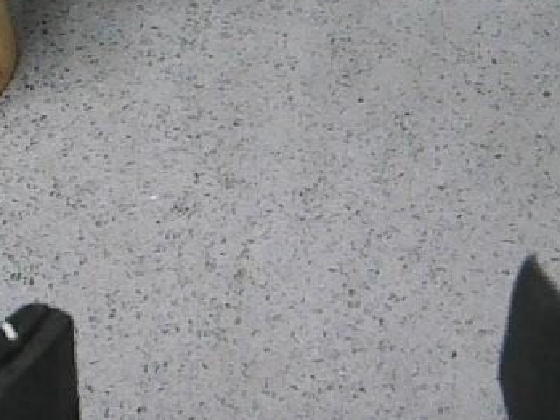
Can you tell if the point at (458, 345) is closer to the camera than the point at (555, 403)? Yes or no?
No.

Can you tell if the point at (273, 361) is closer to the camera than the point at (342, 141)? Yes or no?
Yes.

Can you tell if the point at (541, 319) is closer to the camera than the point at (148, 188)? Yes or no?
Yes.

